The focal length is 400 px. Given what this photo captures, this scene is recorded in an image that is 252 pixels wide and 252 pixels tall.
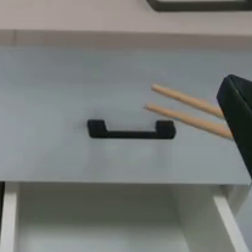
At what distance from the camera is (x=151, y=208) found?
737 millimetres

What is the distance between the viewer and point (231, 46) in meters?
0.424

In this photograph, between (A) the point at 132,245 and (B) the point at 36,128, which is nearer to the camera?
(B) the point at 36,128

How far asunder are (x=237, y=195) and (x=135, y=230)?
18.1 centimetres

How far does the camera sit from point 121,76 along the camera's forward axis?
1.421 ft

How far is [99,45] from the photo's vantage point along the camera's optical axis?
1.270 ft

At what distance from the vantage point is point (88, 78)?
427 mm

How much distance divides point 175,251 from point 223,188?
144 mm

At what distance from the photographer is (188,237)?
695 mm

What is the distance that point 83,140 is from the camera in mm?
485

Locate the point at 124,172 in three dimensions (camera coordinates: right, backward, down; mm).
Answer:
(-4, -534, 60)

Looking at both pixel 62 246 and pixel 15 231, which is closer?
pixel 15 231

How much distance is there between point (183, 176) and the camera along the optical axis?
1.846 feet

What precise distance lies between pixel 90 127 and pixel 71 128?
2.5cm

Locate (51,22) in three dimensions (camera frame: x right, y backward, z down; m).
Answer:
(-0.072, -0.381, -0.100)

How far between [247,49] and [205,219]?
0.981ft

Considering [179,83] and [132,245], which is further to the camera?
[132,245]

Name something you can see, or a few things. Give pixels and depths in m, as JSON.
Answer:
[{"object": "drawer", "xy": [105, 240], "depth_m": 0.671}]
